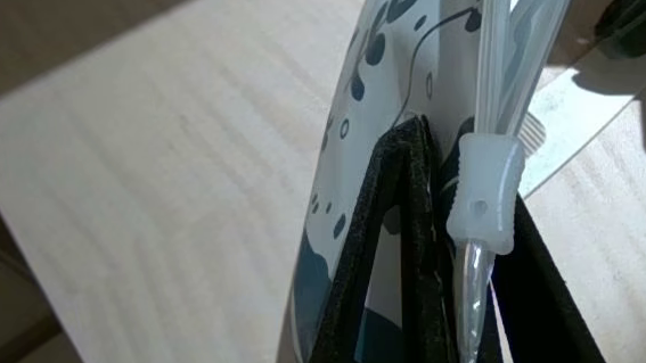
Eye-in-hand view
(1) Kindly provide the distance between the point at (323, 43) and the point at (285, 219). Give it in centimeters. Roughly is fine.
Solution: 7 cm
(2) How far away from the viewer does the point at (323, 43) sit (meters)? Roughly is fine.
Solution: 0.28 m
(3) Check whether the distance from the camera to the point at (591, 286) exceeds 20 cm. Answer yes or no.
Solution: Yes
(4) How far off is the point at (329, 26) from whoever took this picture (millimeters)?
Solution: 280 mm
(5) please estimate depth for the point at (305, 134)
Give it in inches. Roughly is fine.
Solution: 10 in
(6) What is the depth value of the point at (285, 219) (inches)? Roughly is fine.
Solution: 10 in
